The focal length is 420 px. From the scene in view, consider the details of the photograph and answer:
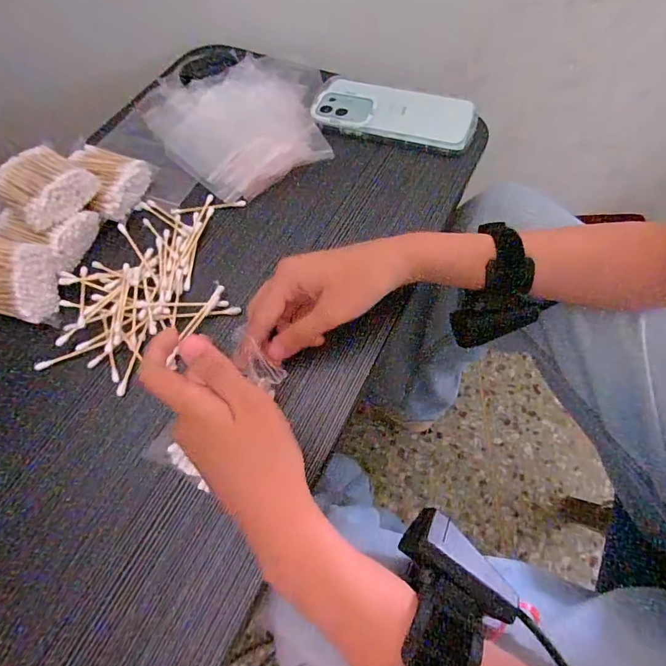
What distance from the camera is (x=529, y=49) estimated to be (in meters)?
0.517

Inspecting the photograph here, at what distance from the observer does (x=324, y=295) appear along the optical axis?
29.4 cm

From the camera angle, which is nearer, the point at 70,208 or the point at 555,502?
the point at 70,208

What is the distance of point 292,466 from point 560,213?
33.5 centimetres

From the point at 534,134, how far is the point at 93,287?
0.649m

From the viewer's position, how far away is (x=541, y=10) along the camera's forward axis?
0.469m

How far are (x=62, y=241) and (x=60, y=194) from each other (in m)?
0.037

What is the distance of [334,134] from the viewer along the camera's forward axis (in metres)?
0.416

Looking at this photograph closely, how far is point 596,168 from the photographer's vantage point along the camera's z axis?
659 mm

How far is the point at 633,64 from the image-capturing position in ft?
1.703

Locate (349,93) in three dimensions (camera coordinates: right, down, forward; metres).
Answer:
(0.020, -0.255, 0.437)

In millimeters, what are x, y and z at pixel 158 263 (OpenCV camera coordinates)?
(-146, -61, 374)

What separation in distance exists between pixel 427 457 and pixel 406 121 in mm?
563

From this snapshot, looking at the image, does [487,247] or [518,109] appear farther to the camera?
[518,109]

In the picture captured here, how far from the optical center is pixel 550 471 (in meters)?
0.709

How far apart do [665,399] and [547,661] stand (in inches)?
8.89

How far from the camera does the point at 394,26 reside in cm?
52.2

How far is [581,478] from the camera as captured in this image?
694 millimetres

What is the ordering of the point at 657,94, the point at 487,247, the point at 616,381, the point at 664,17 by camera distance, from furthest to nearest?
the point at 657,94 > the point at 664,17 > the point at 616,381 > the point at 487,247

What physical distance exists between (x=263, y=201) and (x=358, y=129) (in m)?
0.125

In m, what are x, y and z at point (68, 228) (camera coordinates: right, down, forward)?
(-0.216, -0.088, 0.370)

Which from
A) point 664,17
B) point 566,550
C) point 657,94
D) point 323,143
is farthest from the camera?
point 566,550

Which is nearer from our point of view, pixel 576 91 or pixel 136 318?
pixel 136 318
